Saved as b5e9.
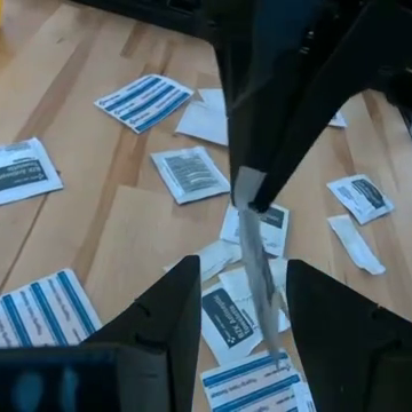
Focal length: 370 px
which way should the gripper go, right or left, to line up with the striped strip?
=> left
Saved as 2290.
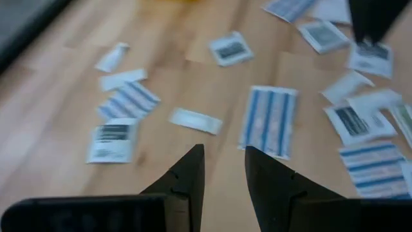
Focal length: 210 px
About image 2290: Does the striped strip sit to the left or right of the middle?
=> right
